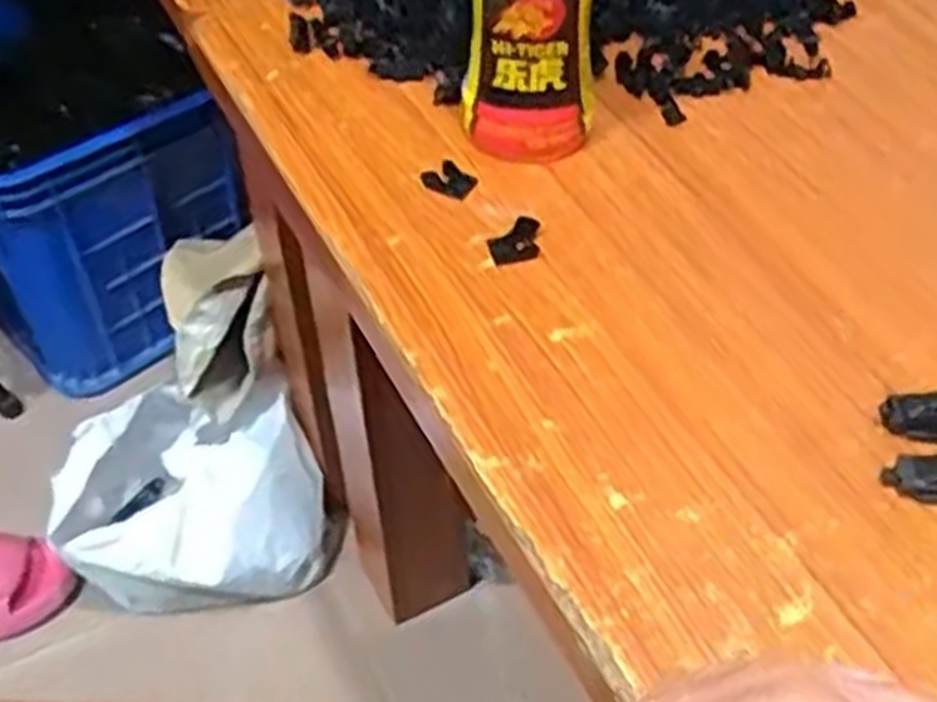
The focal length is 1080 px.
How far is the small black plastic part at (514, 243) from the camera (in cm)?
51.5
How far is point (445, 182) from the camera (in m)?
0.540
